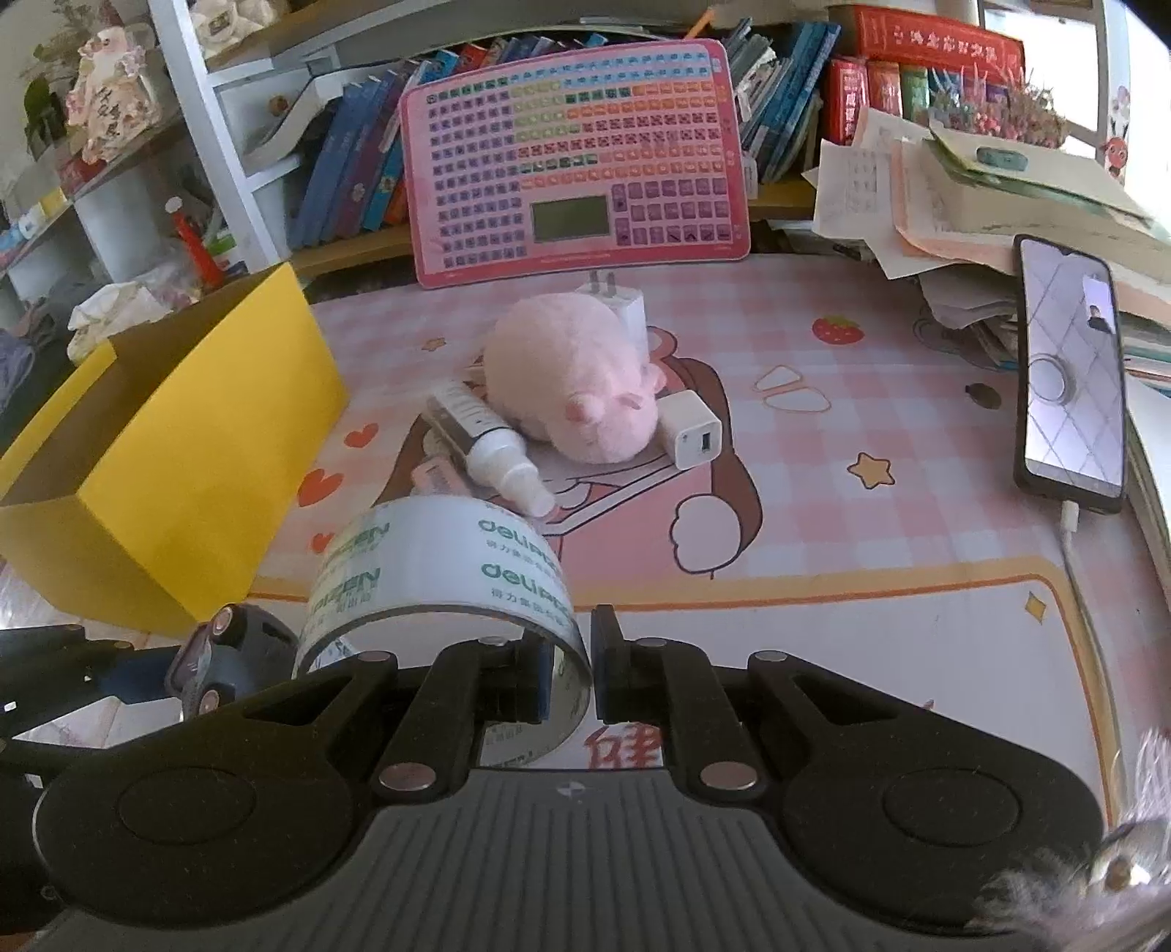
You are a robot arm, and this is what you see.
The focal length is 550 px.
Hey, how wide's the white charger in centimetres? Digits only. 3.0
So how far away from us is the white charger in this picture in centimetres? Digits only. 25.7
